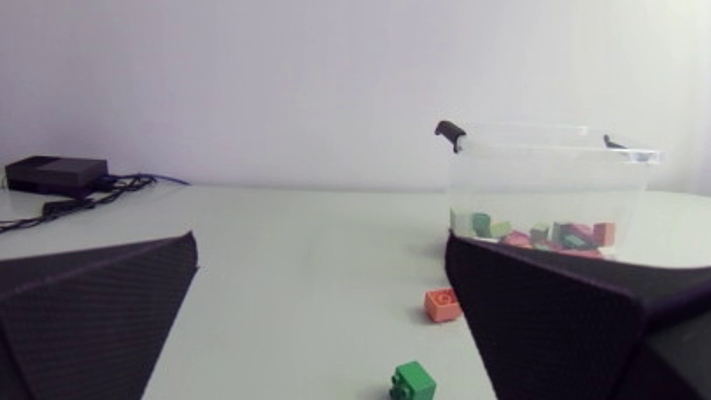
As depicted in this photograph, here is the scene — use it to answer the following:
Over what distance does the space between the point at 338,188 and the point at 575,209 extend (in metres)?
0.500

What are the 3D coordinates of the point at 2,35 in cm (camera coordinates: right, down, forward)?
(-92.3, -39.3, 66.4)

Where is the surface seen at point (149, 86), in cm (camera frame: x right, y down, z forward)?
(-43.8, -23.2, 73.9)

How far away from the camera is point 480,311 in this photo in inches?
3.53

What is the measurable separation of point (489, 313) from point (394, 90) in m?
0.719

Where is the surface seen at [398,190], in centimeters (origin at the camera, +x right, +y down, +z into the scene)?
(9.0, -1.9, 82.9)

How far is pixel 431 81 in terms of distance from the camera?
75.7cm

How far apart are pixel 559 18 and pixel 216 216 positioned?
0.803 metres

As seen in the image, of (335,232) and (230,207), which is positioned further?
(230,207)

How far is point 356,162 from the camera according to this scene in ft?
2.647

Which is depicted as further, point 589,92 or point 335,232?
point 589,92

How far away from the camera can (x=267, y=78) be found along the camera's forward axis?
745 mm

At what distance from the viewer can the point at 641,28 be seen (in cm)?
72.2

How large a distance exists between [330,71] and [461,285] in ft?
2.310

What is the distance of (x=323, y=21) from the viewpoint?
2.331 ft

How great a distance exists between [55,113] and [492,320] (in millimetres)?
1027

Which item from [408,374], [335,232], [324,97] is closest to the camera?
[408,374]

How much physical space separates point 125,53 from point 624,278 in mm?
908

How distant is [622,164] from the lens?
385mm

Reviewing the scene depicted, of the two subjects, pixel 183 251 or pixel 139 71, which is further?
pixel 139 71

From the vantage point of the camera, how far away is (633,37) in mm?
730

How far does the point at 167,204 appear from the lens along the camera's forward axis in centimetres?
68.6

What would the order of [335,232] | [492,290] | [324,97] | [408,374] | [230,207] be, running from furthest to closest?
[324,97] → [230,207] → [335,232] → [408,374] → [492,290]
